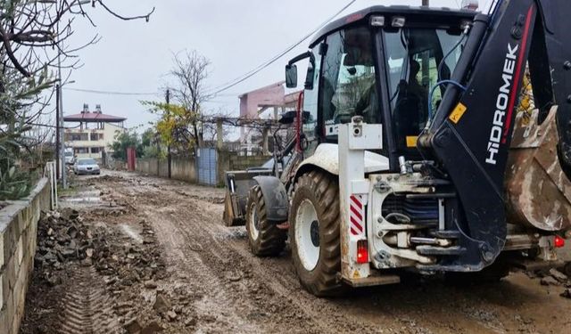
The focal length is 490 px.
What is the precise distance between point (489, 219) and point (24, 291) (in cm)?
427

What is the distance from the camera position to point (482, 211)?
4.04 meters

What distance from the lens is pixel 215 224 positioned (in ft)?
33.8

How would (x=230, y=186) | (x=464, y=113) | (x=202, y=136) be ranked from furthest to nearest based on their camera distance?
(x=202, y=136) > (x=230, y=186) > (x=464, y=113)

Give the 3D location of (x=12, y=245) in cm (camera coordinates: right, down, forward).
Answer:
(-207, 59, 369)

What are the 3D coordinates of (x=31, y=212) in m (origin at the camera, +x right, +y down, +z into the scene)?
(-3.02, 0.54, 5.79)

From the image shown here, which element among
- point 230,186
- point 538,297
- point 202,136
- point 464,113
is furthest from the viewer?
point 202,136

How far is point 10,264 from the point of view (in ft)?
11.7

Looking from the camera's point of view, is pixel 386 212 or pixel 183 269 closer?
pixel 386 212

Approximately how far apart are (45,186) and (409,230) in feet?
28.3

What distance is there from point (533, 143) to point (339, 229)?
1.81m

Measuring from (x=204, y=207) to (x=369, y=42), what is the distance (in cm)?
967

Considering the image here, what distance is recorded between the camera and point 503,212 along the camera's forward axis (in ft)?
13.4

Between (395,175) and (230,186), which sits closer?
(395,175)

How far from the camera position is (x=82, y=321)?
4586mm

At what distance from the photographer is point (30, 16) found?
314 cm

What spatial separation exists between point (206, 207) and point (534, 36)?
1042 cm

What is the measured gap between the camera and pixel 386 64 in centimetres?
464

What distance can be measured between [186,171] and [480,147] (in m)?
22.9

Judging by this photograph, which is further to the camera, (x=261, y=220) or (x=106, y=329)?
(x=261, y=220)

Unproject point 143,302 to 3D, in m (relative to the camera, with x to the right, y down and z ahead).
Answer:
(-1.46, 1.40, 5.01)

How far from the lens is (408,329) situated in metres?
4.18

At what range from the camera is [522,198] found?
13.3ft
